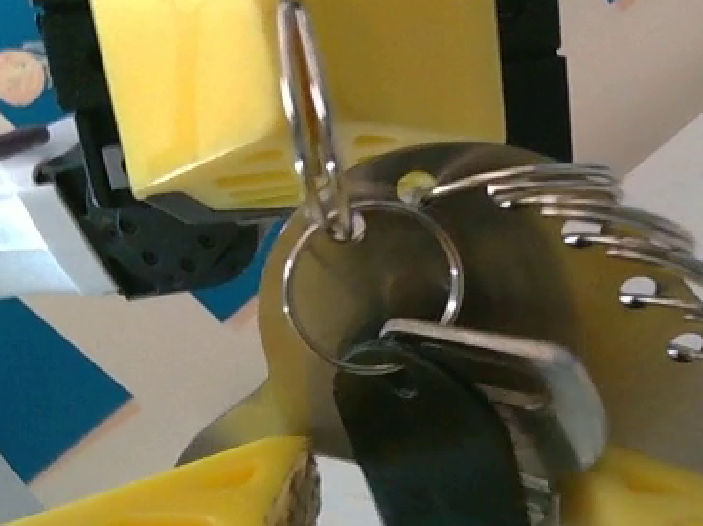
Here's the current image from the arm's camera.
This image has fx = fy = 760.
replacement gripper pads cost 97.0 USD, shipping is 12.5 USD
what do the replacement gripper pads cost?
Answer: 97.0 USD
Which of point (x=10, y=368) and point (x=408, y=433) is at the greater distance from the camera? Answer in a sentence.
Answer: Point (x=10, y=368) is more distant.
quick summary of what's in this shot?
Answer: A close-up of a metal plate with rings through holes along its edge and what look like keys hanging from one ring, with yellow and black robot parts around it.
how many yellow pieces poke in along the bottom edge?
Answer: There are two, one on the left and one on the right.
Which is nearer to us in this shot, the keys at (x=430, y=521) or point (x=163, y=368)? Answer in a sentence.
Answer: The keys at (x=430, y=521) is nearer.
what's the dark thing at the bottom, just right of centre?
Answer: Looks like a black key head
